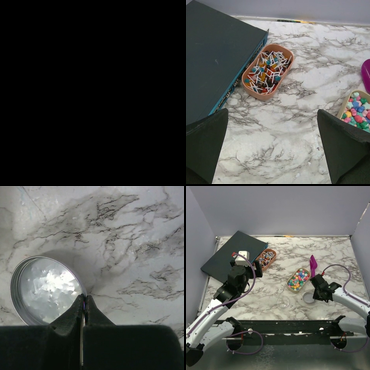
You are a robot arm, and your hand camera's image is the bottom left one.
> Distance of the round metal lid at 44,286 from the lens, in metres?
approximately 0.156 metres
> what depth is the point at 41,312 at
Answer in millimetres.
approximately 165 millimetres
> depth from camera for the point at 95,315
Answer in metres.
approximately 0.096 metres
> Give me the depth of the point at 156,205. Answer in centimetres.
approximately 14.5 centimetres
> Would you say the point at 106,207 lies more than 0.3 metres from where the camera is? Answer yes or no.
no
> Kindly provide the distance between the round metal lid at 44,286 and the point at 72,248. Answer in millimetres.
approximately 49 millimetres
